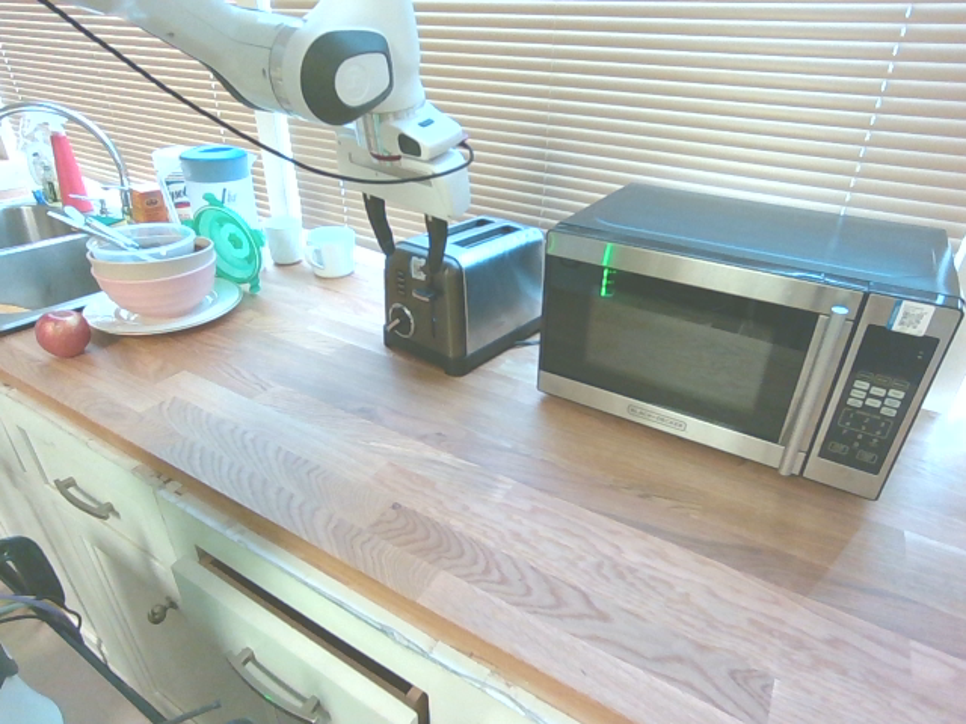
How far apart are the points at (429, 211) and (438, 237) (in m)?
0.04
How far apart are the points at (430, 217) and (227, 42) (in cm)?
27.7
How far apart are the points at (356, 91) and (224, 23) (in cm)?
14.5
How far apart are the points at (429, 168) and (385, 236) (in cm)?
17.8
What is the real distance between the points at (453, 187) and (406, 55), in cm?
14.3
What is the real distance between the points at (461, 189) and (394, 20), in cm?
18.2
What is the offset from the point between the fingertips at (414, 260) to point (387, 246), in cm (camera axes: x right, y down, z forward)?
-3.9, -2.0, 0.6
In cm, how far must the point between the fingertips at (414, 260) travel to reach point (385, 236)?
5.1
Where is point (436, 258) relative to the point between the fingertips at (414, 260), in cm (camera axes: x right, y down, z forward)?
3.5, 0.5, -4.3
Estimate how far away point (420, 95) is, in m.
0.67
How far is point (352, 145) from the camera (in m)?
0.74
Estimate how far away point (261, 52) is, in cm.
57.4
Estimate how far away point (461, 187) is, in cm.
69.6
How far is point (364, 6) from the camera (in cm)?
57.7
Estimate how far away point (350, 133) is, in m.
0.74
